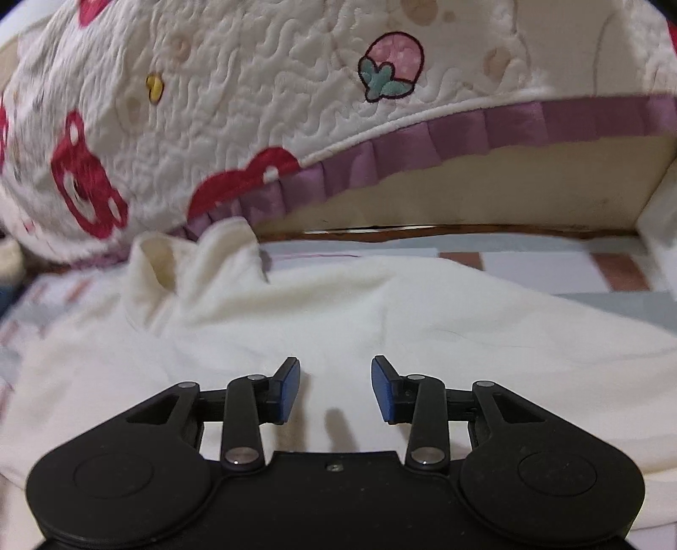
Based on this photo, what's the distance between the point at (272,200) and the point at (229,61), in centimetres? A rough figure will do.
16 cm
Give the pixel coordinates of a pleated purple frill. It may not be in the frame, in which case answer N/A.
(487,127)
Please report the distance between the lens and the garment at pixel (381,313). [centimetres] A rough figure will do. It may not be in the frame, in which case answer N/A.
24 cm
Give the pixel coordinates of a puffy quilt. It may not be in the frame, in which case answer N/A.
(254,93)
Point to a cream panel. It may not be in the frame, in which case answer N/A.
(508,186)
